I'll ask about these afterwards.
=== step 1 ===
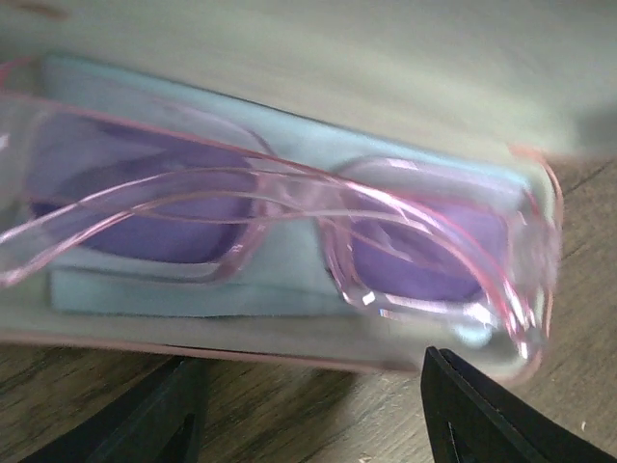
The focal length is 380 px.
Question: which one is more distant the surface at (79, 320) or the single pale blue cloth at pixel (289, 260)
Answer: The single pale blue cloth at pixel (289, 260).

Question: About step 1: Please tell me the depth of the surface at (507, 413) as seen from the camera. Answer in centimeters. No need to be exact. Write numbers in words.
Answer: Six centimetres.

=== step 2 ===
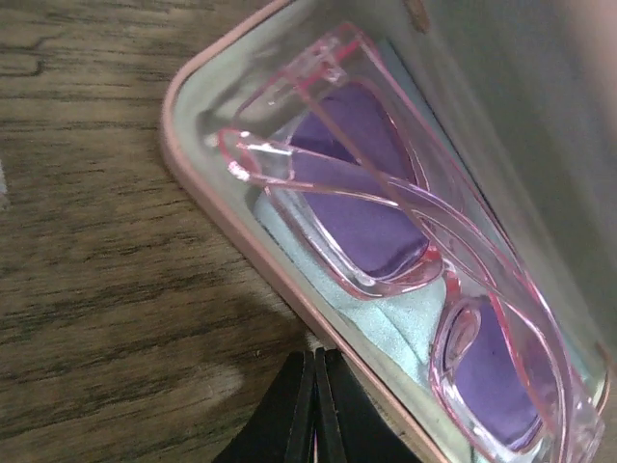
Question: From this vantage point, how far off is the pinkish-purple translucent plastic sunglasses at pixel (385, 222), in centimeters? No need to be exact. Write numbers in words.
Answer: Eleven centimetres.

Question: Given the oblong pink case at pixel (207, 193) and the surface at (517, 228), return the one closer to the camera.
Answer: The oblong pink case at pixel (207, 193).

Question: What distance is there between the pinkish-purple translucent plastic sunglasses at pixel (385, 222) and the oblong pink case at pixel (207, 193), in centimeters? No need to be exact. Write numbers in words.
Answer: Five centimetres.

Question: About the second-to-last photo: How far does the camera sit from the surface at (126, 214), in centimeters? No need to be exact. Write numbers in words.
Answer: Ten centimetres.

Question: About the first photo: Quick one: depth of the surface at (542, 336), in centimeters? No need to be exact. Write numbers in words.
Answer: Thirteen centimetres.

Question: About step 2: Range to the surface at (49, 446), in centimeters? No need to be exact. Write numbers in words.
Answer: Seven centimetres.

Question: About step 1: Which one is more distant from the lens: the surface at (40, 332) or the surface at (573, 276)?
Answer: The surface at (573, 276).

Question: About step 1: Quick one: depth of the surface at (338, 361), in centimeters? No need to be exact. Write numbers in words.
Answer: Eleven centimetres.

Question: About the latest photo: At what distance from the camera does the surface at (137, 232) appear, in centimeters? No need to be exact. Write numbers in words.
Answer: Eight centimetres.

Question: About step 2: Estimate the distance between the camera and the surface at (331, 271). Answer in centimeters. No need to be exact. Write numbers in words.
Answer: Ten centimetres.

